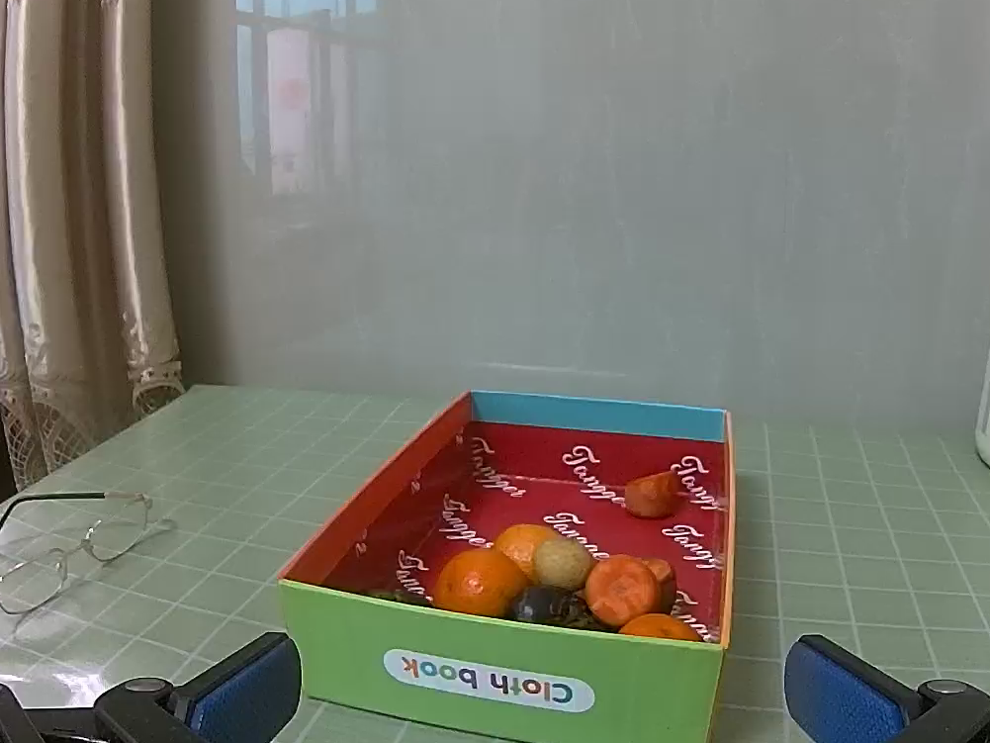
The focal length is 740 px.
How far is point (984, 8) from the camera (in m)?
0.430
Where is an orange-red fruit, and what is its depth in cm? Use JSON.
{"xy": [483, 581], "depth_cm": 30.1}
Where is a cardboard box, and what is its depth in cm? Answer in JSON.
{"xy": [498, 460], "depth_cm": 47.7}
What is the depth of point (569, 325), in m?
0.622
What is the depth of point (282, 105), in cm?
61.2
